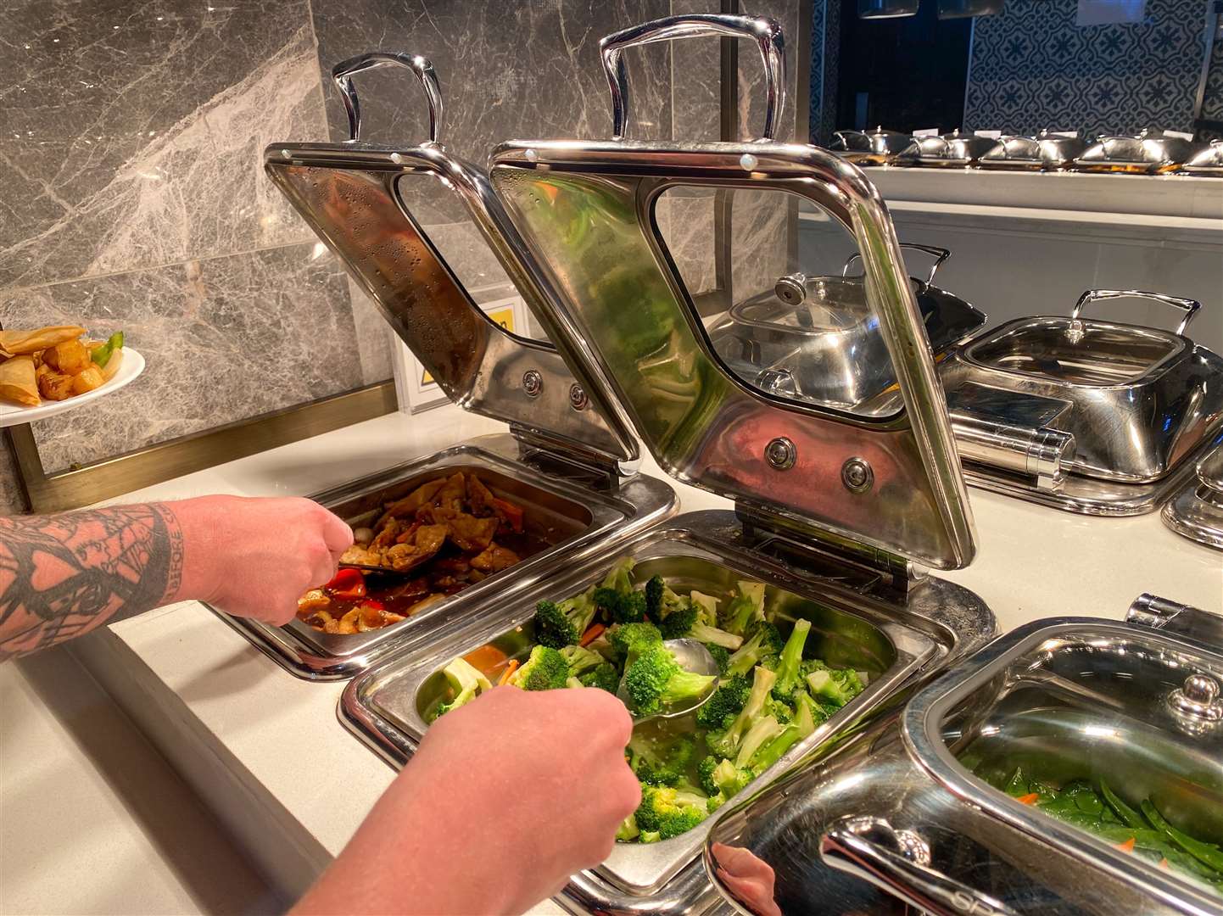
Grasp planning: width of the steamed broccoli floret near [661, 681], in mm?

37 mm

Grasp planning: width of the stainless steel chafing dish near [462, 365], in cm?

43.2 cm

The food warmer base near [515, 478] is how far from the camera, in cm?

103.6 cm

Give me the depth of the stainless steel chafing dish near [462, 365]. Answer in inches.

41.1 in

